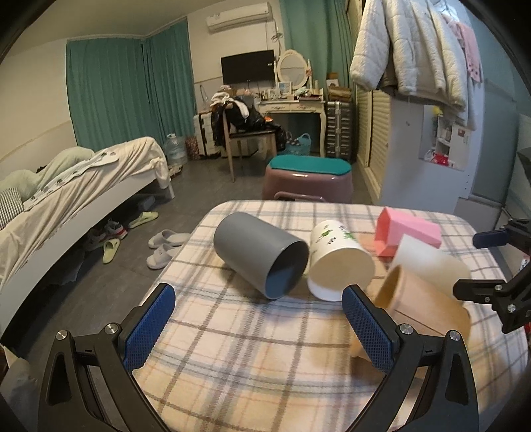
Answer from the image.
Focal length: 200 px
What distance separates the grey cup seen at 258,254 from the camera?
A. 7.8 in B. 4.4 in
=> A
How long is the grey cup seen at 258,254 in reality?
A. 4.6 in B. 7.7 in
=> A
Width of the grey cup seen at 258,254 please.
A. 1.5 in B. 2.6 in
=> B
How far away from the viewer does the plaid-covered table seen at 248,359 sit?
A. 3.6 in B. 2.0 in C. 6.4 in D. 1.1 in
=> C
